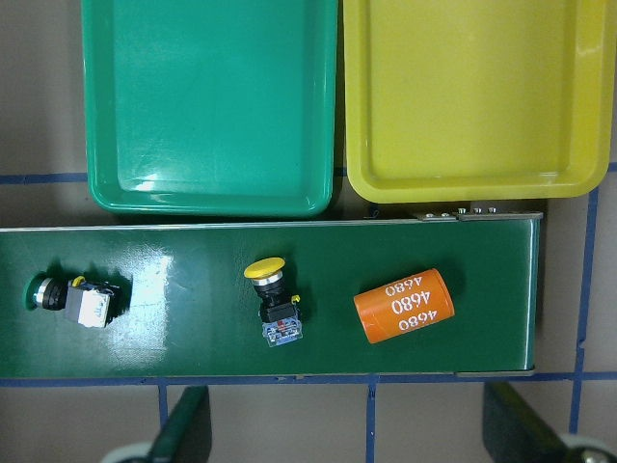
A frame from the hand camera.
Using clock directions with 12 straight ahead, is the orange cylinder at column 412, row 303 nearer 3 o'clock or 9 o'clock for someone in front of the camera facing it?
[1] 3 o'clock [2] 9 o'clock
[2]

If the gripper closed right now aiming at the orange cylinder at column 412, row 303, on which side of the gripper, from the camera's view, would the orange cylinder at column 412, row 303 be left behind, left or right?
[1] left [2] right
[2]

